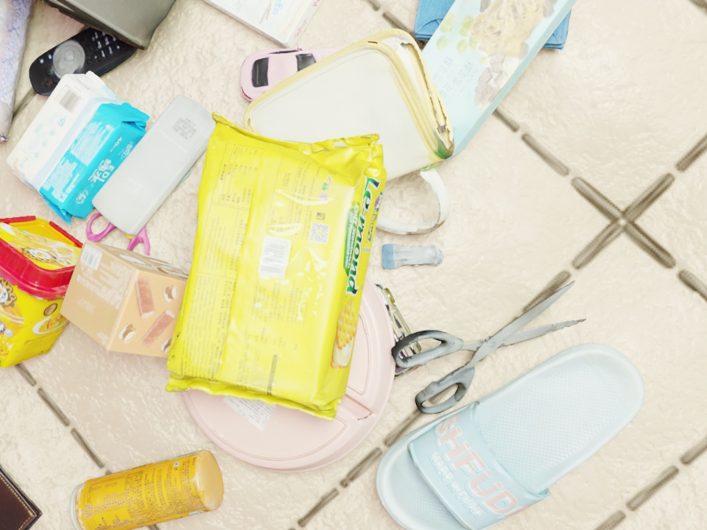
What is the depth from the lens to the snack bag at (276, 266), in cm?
57.0
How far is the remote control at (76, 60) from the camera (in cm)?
71.8
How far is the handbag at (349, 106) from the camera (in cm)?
60.2
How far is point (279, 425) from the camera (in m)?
0.622
